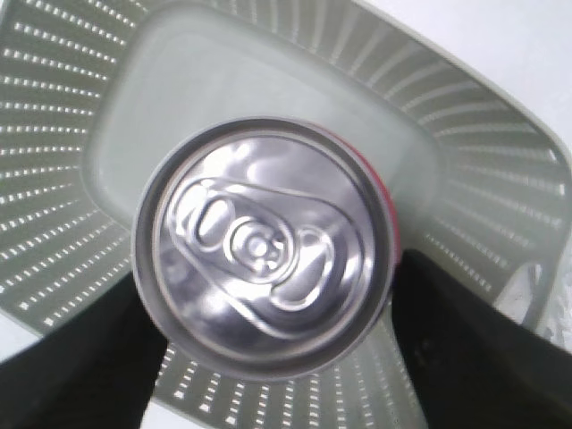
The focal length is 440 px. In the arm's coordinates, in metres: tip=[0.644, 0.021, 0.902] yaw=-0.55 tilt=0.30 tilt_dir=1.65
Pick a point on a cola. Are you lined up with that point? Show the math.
Cola: at (264, 250)
Spot straight below the gripper: (283, 290)
Gap right in the image ≈ -0.001 m
Gap up in the image ≈ 0.018 m
Image right, in the arm's axes = (cos(yaw), sin(yaw)) = (cos(-0.55), sin(-0.55)) = (0.853, -0.523)
Image up, in the arm's axes = (-sin(yaw), cos(yaw)) = (0.523, 0.853)
Move = gap right · image right + gap up · image up = -0.001 · (0.853, -0.523) + 0.018 · (0.523, 0.853) = (0.009, 0.016) m
Goal = tip + move = (0.644, 0.021) + (0.009, 0.016) = (0.653, 0.037) m
Distance to move = √(0.009² + 0.016²) = 0.018 m
Lined up (within 0.02 m)? 0.018 < 0.02, so yes
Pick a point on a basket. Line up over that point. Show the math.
Basket: at (465, 179)
Spot straight below the gripper: (283, 290)
Gap right in the image ≈ 0.069 m
Gap up in the image ≈ 0.019 m
Image right, in the arm's axes = (cos(yaw), sin(yaw)) = (cos(-0.55), sin(-0.55)) = (0.853, -0.523)
Image up, in the arm's axes = (-sin(yaw), cos(yaw)) = (0.523, 0.853)
Move = gap right · image right + gap up · image up = 0.069 · (0.853, -0.523) + 0.019 · (0.523, 0.853) = (0.069, -0.020) m
Goal = tip + move = (0.644, 0.021) + (0.069, -0.020) = (0.713, 0.001) m
Distance to move = √(0.069² + (-0.020)²) = 0.072 m
Lined up before moving (within 0.02 m)? 0.072 ≥ 0.02, so no
